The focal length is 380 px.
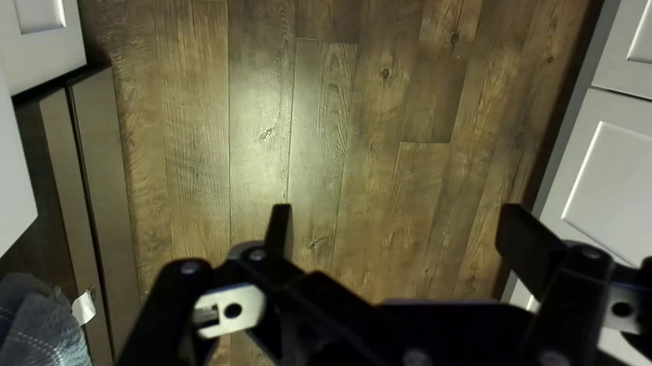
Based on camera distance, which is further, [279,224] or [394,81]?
[394,81]

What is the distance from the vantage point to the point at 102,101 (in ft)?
2.47

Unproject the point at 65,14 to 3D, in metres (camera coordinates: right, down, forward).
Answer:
(-0.432, -0.281, 0.637)

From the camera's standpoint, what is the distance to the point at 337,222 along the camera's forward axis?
3.624 feet

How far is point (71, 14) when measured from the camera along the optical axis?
2.178 feet

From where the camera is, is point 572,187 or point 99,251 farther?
point 572,187

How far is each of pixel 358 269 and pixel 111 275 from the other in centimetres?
67.4

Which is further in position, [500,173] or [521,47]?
[500,173]

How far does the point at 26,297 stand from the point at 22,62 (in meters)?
0.31

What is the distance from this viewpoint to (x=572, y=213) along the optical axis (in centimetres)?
108.0

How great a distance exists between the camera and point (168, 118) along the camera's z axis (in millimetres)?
891

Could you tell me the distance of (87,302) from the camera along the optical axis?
1.617 feet

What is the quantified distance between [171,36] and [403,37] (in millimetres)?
533

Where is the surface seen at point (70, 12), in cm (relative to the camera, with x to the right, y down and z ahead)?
(-43.9, -29.4, 65.8)

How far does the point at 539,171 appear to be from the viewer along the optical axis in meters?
1.19

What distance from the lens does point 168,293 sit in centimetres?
9.7

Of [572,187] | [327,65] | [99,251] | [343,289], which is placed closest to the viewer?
[343,289]

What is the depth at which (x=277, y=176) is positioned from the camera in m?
1.01

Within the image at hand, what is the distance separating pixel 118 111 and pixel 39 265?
1.417ft

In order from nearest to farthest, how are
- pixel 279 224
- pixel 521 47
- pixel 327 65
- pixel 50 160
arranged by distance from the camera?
pixel 279 224 < pixel 50 160 < pixel 327 65 < pixel 521 47

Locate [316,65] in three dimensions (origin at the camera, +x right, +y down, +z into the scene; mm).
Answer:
(-22, -282, 915)

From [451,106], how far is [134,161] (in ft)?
2.69

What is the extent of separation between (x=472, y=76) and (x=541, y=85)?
8.63 inches
